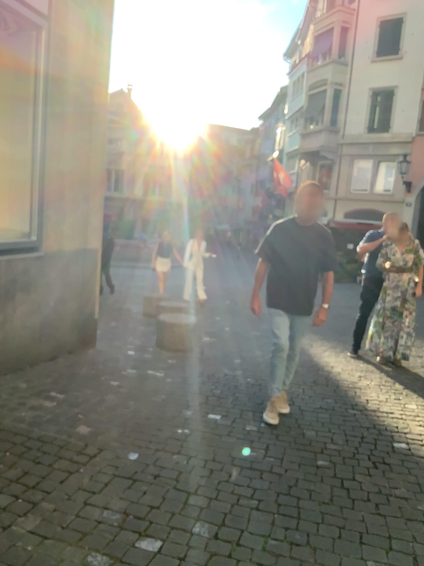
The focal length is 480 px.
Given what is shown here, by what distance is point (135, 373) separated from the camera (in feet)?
14.5

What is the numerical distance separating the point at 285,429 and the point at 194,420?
26.2 inches

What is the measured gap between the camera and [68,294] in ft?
16.1

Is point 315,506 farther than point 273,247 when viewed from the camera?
No

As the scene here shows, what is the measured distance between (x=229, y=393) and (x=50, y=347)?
5.88ft

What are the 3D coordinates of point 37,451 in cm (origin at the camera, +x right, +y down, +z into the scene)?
(-100, 100, 274)

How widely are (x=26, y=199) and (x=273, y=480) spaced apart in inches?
128

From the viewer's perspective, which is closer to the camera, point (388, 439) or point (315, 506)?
point (315, 506)

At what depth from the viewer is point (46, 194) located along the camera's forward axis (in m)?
4.40

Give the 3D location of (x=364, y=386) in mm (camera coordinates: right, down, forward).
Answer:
(1515, 1088, 4715)

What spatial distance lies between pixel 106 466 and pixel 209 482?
0.59 meters

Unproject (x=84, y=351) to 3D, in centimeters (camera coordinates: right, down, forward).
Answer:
(-131, 77, 491)

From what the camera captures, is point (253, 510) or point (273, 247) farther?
point (273, 247)

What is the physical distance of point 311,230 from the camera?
377 centimetres

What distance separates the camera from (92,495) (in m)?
2.37

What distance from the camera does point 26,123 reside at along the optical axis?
4.39 metres

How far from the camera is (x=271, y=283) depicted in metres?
3.78

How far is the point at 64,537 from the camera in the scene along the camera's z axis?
6.67 feet

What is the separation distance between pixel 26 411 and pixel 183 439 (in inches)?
43.1

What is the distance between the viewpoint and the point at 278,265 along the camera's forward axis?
375 cm

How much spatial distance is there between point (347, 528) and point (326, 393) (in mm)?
2129
